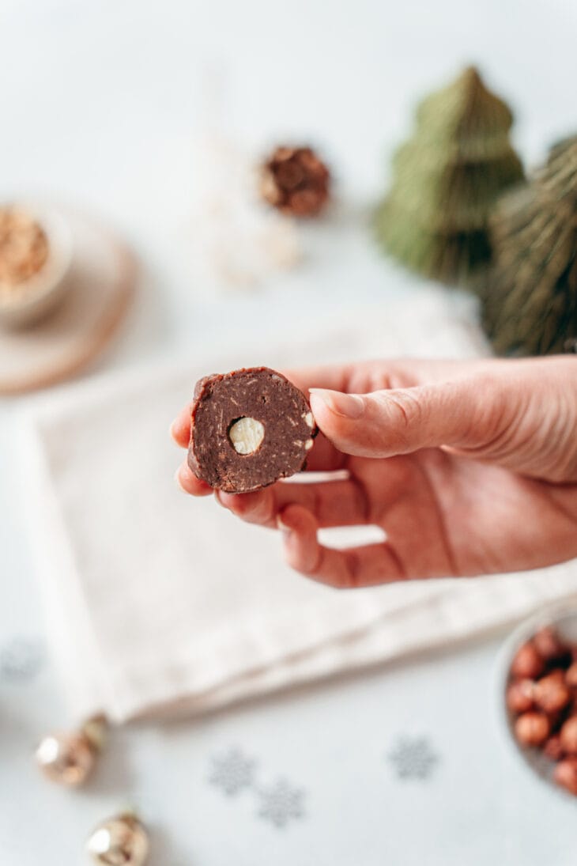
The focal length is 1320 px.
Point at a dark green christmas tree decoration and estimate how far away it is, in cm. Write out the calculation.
Position in the image: (450, 183)
Edge pixels: (426, 274), (477, 72)
Apparent span = sqrt((477 - 426)^2 + (274 - 72)^2) = 208 px
True span ≈ 9.1 cm
Depth = focal length * true span / apparent span = 1320 * 9.1 / 208 = 57.8 cm
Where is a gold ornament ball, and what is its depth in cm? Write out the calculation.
Position in the image: (65, 758)
Edge pixels: (36, 750), (93, 765)
Apparent span = sqrt((93 - 36)^2 + (765 - 750)^2) = 59 px
True span ≈ 2.2 cm
Depth = focal length * true span / apparent span = 1320 * 2.2 / 59 = 49.2 cm
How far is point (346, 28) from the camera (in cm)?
69.6
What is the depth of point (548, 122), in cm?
66.7
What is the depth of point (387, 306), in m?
0.599
